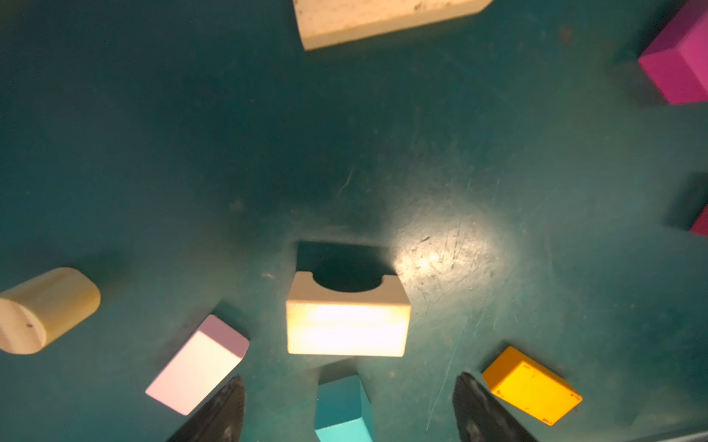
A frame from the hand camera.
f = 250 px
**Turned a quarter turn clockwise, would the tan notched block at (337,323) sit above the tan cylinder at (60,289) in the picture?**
no

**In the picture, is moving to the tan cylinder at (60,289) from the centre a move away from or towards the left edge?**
towards

